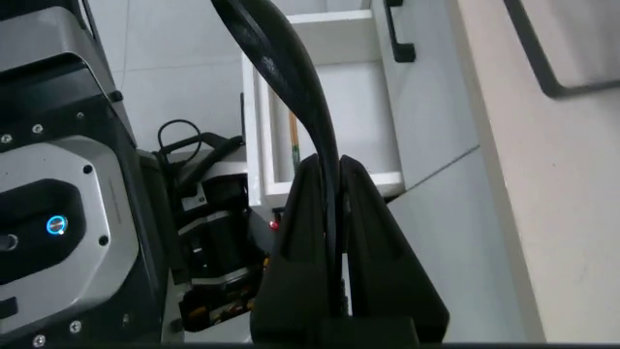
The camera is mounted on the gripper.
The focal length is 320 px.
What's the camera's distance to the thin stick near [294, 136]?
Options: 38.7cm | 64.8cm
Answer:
64.8cm
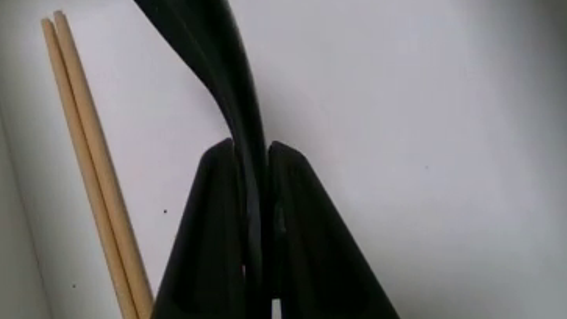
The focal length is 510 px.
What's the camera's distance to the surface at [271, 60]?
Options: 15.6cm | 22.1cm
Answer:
22.1cm
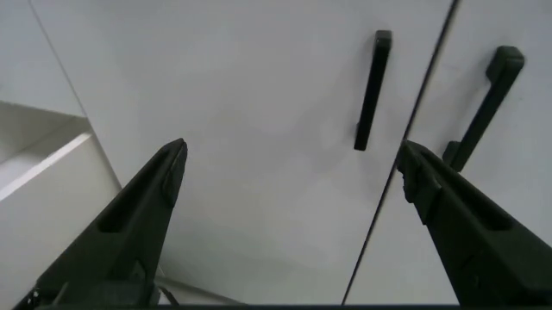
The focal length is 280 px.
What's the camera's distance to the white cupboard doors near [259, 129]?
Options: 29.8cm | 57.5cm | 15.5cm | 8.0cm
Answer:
29.8cm
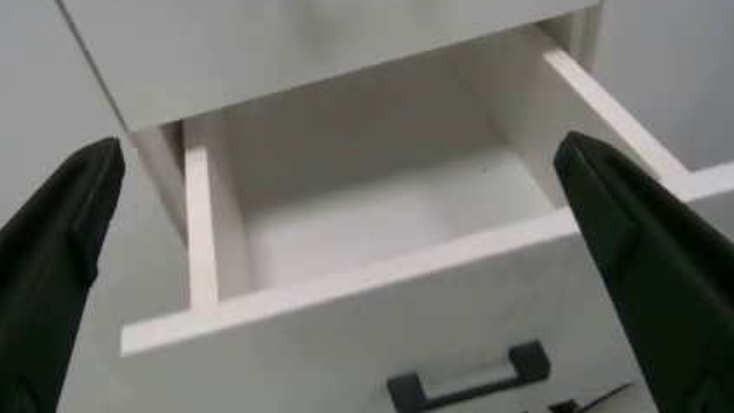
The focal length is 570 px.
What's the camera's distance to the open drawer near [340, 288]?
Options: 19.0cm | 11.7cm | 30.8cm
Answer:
30.8cm
